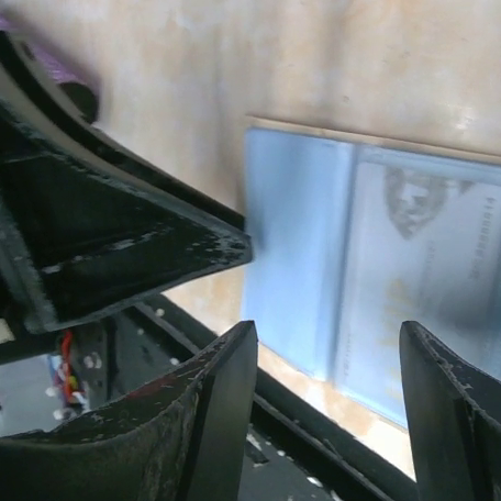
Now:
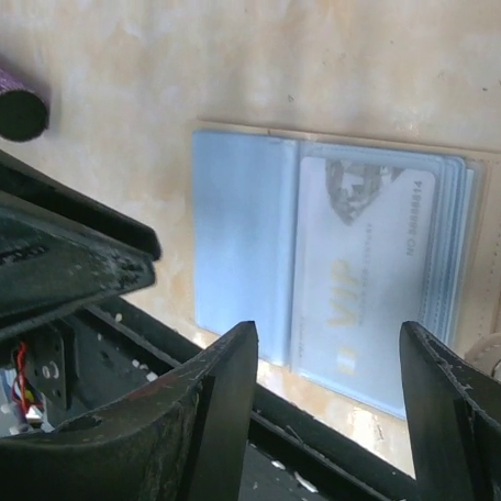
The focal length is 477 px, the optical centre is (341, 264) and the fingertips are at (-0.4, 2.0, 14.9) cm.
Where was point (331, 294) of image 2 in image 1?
[383, 313]
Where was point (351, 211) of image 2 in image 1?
[410, 225]
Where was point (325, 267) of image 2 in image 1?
[378, 283]
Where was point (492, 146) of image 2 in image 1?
out of view
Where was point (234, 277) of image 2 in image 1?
[280, 284]
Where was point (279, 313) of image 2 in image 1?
[324, 326]
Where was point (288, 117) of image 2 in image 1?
[344, 117]
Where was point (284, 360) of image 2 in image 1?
[327, 376]
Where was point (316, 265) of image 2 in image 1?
[368, 280]
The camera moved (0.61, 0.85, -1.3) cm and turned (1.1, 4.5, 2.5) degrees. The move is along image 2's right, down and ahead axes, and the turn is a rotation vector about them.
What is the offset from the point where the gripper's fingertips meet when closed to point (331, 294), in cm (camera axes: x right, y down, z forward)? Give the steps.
Same point in image 1: (383, 313)
Lens distortion: small
With the camera's turn undone = (383, 313) rotated by (-1.1, -4.5, -2.5) degrees = (348, 321)
Shift in y = 321 − 294 = 27 px
Pixels from centre = 321 − 264 = 57 px
Depth = (focal length × move down − pixels from centre × move ahead) / shift = (477 × 0.85 − 57 × (-1.3)) / 27 = (405.45 − (-74.1)) / 27 = 479.55 / 27 = 17.8 cm
Right of the camera = (x − centre x) × depth / focal length = (331 − 341) × 17.8 / 477 = -0.4 cm
Down from the camera = (y − centre y) × depth / focal length = (294 − 264) × 17.8 / 477 = 1.1 cm
From the fingertips = (right, down, depth) − fingertips = (-0.4, 1.1, 17.8) − (-0.4, 2.0, 14.9) = (0.0, -0.9, 2.9) cm
Between the fingers? no
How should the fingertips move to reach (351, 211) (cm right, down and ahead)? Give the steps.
Same point in image 1: (410, 225)
Lens distortion: small
With the camera's turn undone = (410, 225) rotated by (-1.1, -4.5, -2.5) degrees = (370, 232)
Shift in y = 232 − 211 = 21 px
Pixels from centre = 232 − 264 = -32 px
Depth = (focal length × move down − pixels from centre × move ahead) / shift = (477 × 0.85 − (-32) × (-1.3)) / 21 = (405.45 − 41.6) / 21 = 363.85 / 21 = 17.3 cm
Right of the camera = (x − centre x) × depth / focal length = (351 − 341) × 17.3 / 477 = 0.4 cm
Down from the camera = (y − centre y) × depth / focal length = (211 − 264) × 17.3 / 477 = -1.9 cm
From the fingertips = (right, down, depth) − fingertips = (0.4, -1.9, 17.3) − (-0.4, 2.0, 14.9) = (0.8, -3.9, 2.4) cm
Between the fingers? no
